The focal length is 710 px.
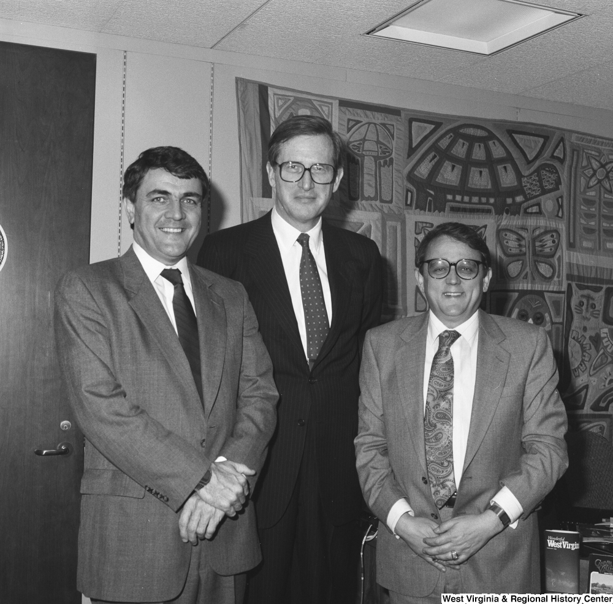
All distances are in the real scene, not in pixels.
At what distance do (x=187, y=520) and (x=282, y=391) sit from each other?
580 millimetres

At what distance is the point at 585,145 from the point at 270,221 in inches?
113

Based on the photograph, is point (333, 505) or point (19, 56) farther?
point (19, 56)

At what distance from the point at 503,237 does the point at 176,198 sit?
2.67 metres

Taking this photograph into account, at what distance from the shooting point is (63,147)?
10.5 ft

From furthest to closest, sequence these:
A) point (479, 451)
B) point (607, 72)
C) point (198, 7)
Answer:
1. point (607, 72)
2. point (198, 7)
3. point (479, 451)

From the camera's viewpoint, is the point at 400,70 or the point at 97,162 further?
the point at 400,70

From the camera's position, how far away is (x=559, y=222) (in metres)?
4.41

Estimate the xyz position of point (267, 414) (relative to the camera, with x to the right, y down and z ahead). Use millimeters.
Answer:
(-115, 333, 2104)

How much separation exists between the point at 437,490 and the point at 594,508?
162 centimetres

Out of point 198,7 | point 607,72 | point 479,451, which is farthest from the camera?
point 607,72

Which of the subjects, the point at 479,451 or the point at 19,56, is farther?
the point at 19,56

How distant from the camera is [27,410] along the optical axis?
312 centimetres

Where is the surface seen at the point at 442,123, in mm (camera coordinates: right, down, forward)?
(784, -1026, 4078)

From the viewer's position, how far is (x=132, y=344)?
1.90 meters

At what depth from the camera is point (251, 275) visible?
241 cm

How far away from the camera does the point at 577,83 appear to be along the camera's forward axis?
13.4ft

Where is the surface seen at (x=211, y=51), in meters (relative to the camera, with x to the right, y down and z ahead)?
(-0.47, -1.24, 3.52)

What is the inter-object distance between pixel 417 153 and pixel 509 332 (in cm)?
209

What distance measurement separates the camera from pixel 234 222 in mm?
3568

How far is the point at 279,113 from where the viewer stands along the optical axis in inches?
143

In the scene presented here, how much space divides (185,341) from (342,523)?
84 cm

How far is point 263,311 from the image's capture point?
7.73 ft
